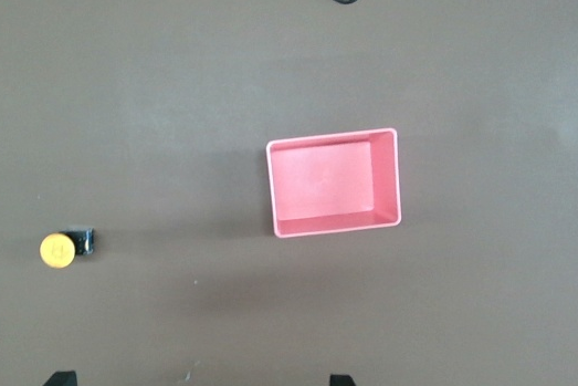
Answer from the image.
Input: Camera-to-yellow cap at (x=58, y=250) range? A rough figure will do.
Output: 0.48m
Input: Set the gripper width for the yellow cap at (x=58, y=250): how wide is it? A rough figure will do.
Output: 0.04m
